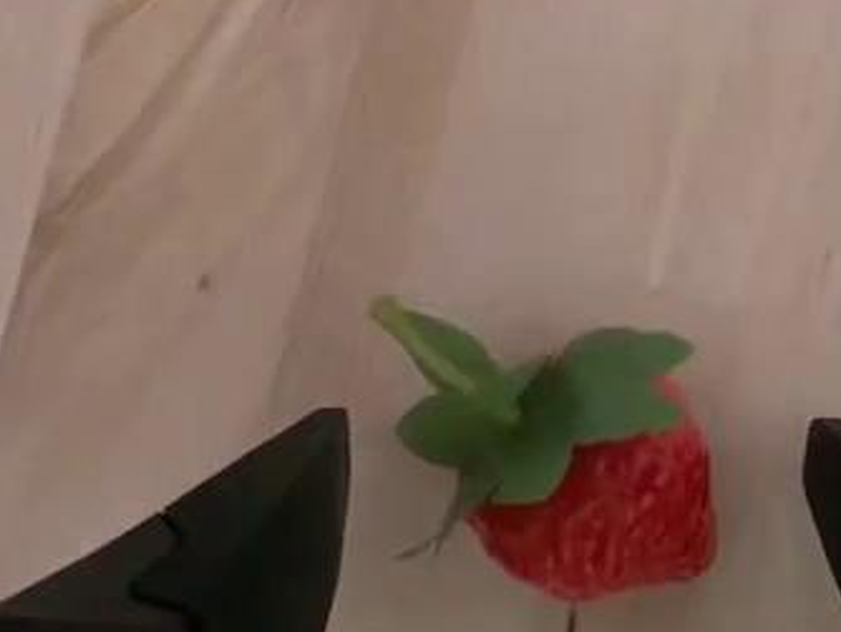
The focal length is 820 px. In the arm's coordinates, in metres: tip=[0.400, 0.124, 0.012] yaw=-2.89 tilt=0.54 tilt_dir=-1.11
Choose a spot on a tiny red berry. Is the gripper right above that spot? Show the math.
Tiny red berry: at (585, 497)
Spot straight below the gripper: (575, 448)
Error right in the image ≈ 0.002 m
Error up in the image ≈ -0.006 m
Image right, in the arm's axes = (cos(yaw), sin(yaw)) = (cos(-2.89), sin(-2.89)) = (-0.969, -0.249)
Image up, in the arm's axes = (-sin(yaw), cos(yaw)) = (0.249, -0.969)
Move = error right * image right + error up * image up = 0.002 * (-0.969, -0.249) + (-0.006) * (0.249, -0.969) = (-0.003, 0.005) m
New position = tip + move = (0.400, 0.124) + (-0.003, 0.005) = (0.397, 0.129) m
Length of the move = sqrt((-0.003)^2 + 0.005^2) = 0.006 m
Lined up (within 0.02 m)? 0.006 < 0.02, so yes
